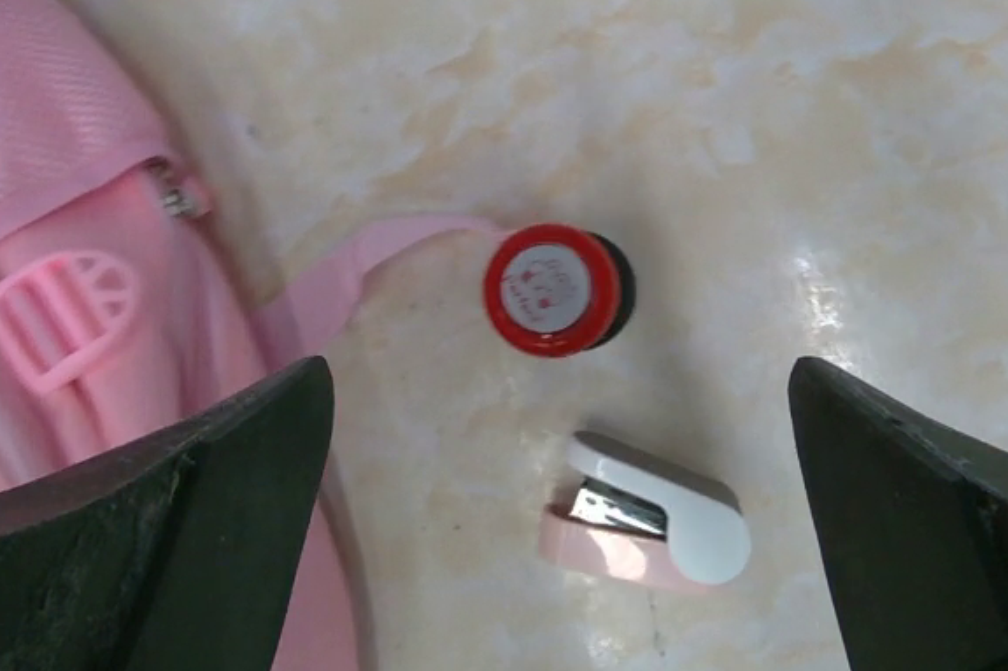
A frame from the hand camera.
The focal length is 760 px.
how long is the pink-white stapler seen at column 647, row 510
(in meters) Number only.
0.057
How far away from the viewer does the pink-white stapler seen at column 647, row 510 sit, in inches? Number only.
9.5
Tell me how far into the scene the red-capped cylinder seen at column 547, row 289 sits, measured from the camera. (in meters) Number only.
0.195
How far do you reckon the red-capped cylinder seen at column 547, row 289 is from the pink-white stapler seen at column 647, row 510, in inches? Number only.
3.6
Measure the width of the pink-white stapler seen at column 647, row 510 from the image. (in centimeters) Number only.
3.8
